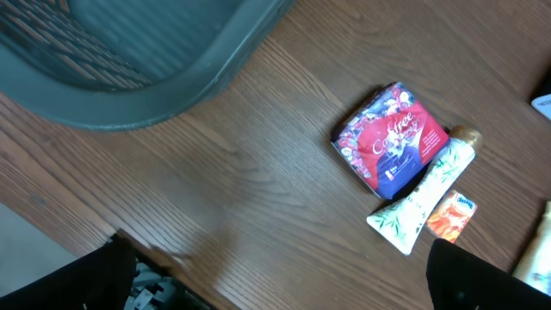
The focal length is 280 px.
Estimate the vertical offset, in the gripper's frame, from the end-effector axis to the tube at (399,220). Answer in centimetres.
down by 19.1 centimetres
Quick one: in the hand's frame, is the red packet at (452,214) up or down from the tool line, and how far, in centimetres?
down by 19.7 centimetres
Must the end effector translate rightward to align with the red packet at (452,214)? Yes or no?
yes
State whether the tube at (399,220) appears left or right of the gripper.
right
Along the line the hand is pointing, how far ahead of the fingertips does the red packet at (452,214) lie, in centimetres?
27.3 centimetres
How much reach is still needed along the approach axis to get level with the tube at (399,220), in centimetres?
25.1 centimetres
